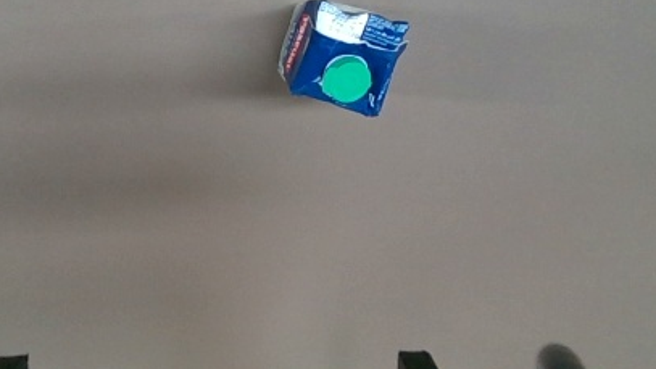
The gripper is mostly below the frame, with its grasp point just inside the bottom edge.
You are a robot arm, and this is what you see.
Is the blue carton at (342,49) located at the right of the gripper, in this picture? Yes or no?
Yes
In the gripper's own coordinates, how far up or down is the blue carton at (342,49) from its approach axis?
8.8 centimeters up
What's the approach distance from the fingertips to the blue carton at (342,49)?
Around 26.6 centimeters
